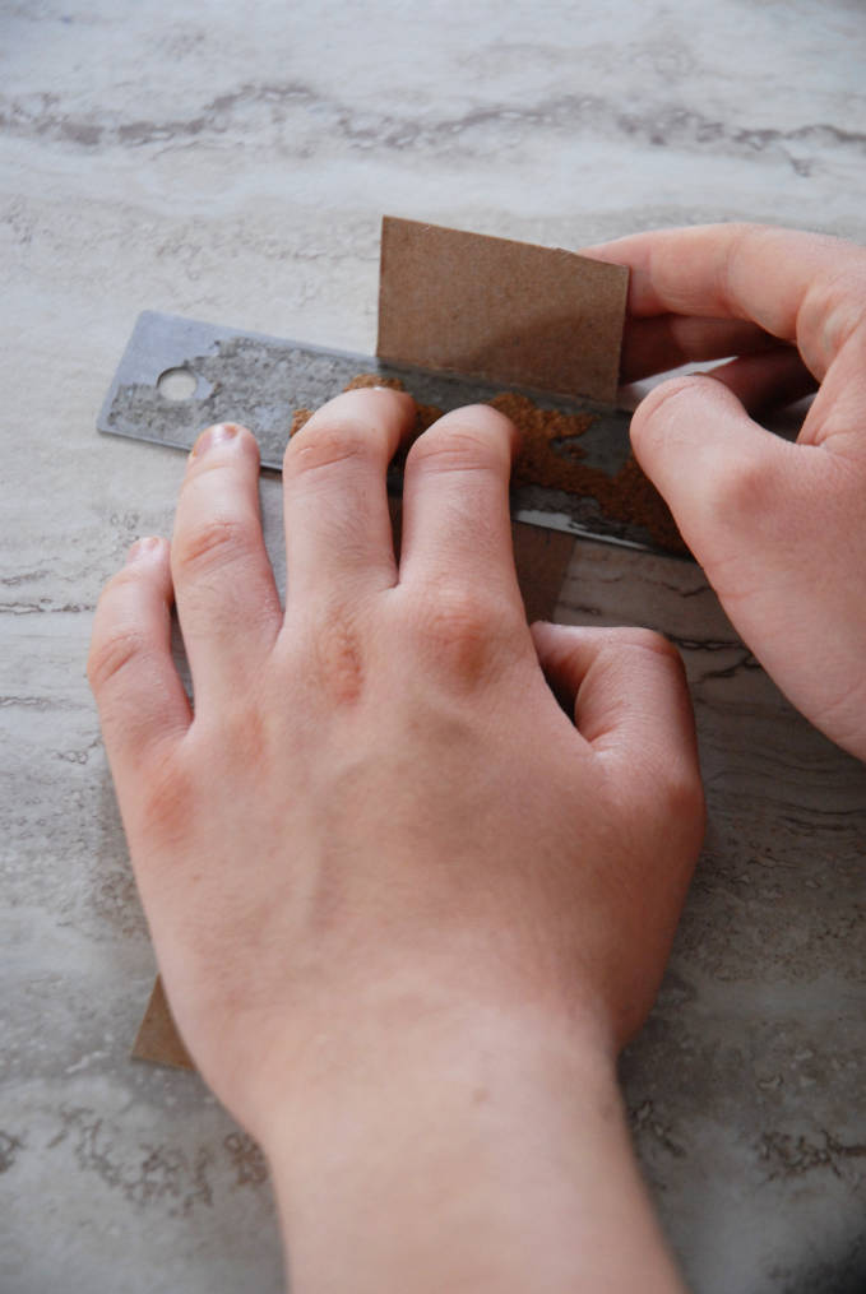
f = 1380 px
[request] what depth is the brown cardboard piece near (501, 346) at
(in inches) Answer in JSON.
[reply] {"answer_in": 12.4}
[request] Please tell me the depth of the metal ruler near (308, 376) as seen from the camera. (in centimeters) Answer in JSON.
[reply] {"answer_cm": 32.7}
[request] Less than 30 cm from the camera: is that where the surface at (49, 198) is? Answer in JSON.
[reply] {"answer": false}
